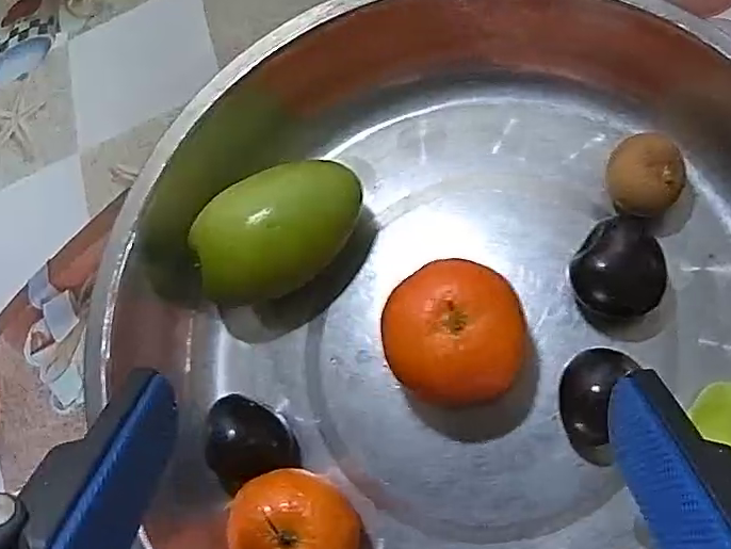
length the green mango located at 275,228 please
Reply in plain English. The physical length of the green mango located at 275,228 comes to roughly 2.1 in.
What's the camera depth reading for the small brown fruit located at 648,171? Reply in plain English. The z-distance from the camera to the small brown fruit located at 648,171 is 7.1 in.
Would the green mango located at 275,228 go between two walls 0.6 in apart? no
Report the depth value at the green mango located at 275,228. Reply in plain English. The distance from the camera to the green mango located at 275,228 is 7.3 in.
